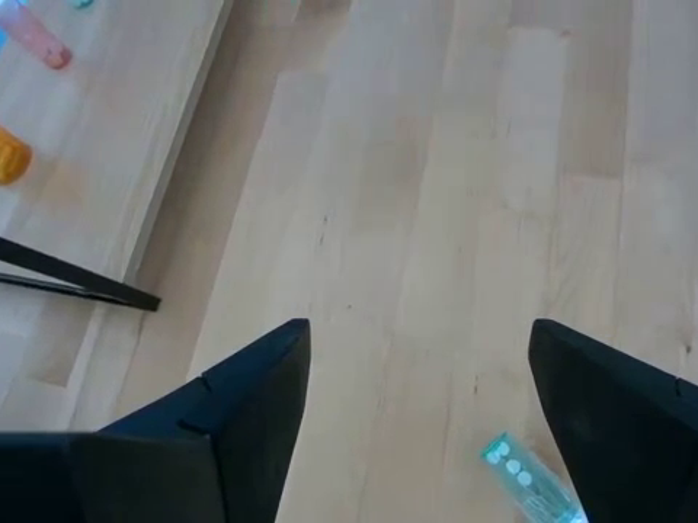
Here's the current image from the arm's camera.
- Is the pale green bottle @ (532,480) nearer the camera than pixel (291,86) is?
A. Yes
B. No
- A. Yes
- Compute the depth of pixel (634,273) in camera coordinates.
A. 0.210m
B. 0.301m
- B. 0.301m
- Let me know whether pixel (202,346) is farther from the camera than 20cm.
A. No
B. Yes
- B. Yes
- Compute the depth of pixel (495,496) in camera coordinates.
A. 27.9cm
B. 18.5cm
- A. 27.9cm
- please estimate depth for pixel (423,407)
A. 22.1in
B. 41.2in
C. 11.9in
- C. 11.9in
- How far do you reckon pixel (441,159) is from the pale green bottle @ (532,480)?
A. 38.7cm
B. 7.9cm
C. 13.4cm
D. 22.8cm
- D. 22.8cm
